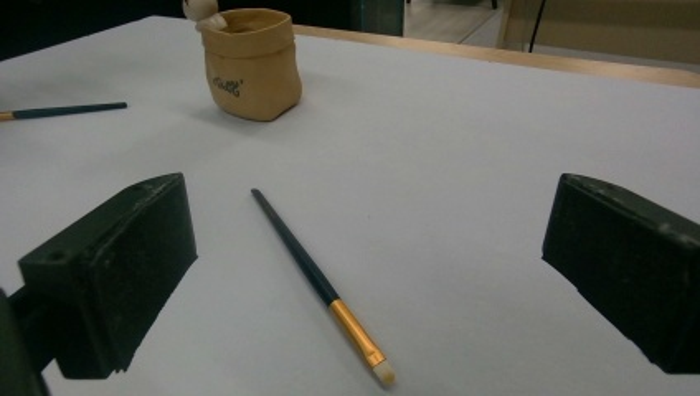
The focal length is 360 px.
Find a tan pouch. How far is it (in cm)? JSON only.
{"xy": [253, 80], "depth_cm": 29.3}
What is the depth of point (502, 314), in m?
0.163
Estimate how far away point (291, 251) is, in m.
0.197
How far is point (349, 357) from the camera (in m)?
0.154
